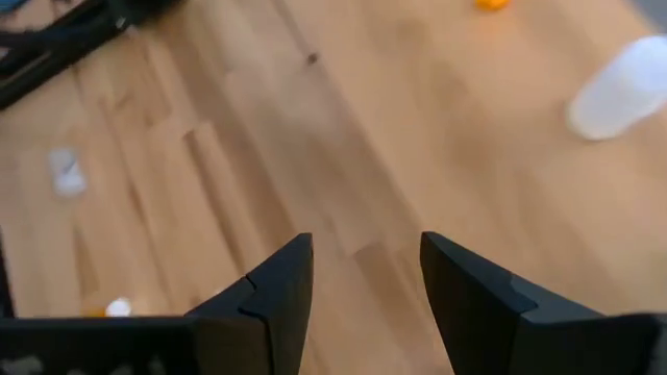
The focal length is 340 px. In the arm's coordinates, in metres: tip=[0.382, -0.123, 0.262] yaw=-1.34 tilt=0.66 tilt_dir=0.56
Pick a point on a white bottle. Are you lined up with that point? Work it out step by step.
White bottle: at (621, 97)
Going straight down, the gripper lands at: (410, 266)
Error right in the image ≈ 0.118 m
Error up in the image ≈ 0.079 m
Image right, in the arm's axes = (cos(yaw), sin(yaw)) = (cos(-1.34), sin(-1.34)) = (0.229, -0.973)
Image up, in the arm's axes = (-sin(yaw), cos(yaw)) = (0.973, 0.229)
Move = error right × image right + error up × image up = 0.118 × (0.229, -0.973) + 0.079 × (0.973, 0.229) = (0.104, -0.097) m
Goal = tip + move = (0.382, -0.123) + (0.104, -0.097) = (0.486, -0.220) m
Length of the move = √(0.104² + (-0.097)²) = 0.142 m
Lined up (within 0.02 m)? 0.142 ≥ 0.02, so no
